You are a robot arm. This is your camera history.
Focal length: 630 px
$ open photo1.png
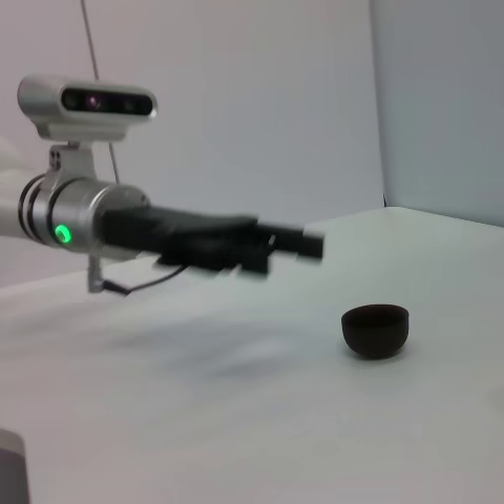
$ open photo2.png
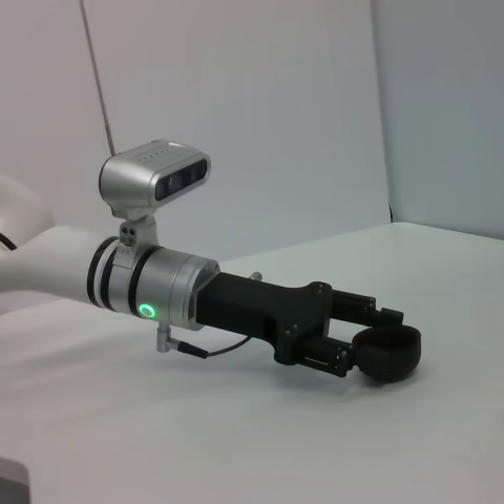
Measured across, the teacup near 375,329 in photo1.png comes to 4.8 cm.
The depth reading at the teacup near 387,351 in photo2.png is 44.8 cm.
